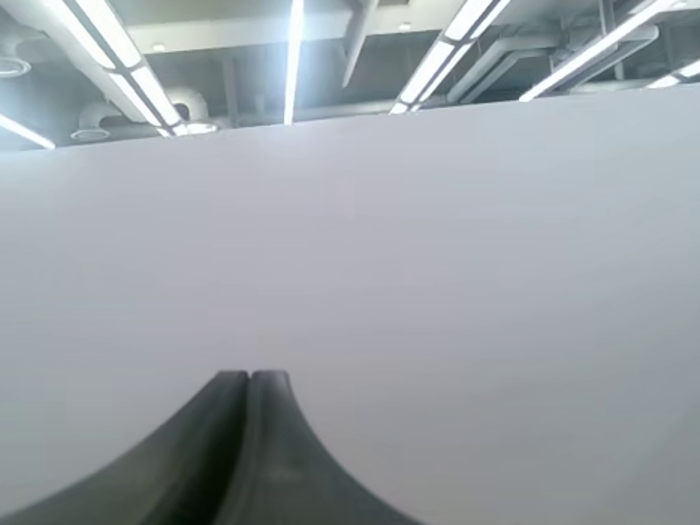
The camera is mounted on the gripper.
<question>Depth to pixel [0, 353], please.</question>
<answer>596 millimetres.</answer>
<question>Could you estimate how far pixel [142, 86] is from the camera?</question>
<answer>3448 millimetres.</answer>
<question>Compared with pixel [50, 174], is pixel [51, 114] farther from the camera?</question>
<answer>Yes.</answer>
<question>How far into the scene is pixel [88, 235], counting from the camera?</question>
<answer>606 millimetres.</answer>
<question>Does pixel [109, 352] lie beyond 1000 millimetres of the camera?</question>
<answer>No.</answer>
